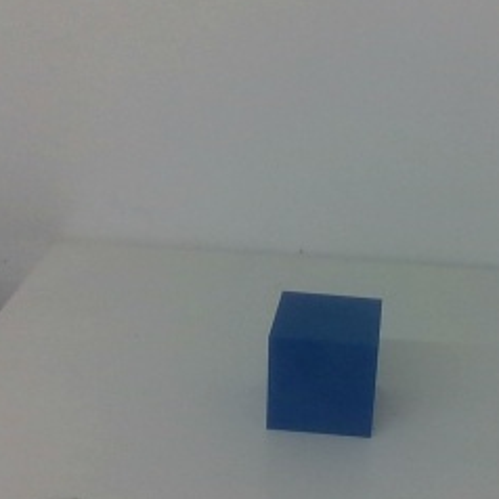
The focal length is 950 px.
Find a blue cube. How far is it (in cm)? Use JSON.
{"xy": [328, 326], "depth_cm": 44.7}
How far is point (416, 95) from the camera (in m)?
0.594
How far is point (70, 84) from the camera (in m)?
0.599
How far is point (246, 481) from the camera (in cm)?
42.5
